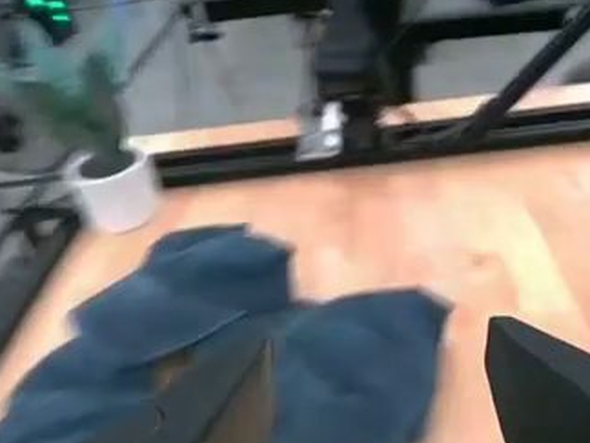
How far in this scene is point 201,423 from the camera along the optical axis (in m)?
0.067

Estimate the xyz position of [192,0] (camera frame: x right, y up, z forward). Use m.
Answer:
(-0.201, 0.433, 1.179)

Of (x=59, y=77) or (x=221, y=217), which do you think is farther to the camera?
(x=221, y=217)

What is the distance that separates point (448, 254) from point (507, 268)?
6.0 centimetres

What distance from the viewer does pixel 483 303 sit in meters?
0.530

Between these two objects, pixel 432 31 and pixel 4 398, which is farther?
pixel 432 31

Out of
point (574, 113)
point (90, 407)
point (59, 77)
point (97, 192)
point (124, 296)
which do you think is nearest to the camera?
point (90, 407)

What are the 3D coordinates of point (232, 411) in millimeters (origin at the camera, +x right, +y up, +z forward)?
(-8, -24, 75)

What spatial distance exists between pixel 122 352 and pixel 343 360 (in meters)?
0.192

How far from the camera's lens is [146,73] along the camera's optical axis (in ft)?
12.922

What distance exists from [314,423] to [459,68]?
35.86 inches

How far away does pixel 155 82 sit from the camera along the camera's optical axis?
375.5cm

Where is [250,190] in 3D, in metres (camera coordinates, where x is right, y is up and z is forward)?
(-0.057, 0.040, 0.771)

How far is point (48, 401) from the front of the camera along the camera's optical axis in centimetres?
42.9

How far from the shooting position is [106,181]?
69.9 centimetres

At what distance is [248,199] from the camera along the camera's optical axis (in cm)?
75.3

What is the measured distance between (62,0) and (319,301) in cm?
511.6

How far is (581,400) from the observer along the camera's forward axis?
0.232 ft

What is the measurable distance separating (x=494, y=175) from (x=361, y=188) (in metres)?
0.162

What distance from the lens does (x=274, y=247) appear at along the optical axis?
0.498 m

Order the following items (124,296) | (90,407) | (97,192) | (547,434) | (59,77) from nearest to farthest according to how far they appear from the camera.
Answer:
(547,434) < (90,407) < (124,296) < (59,77) < (97,192)

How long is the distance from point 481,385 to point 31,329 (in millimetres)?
439
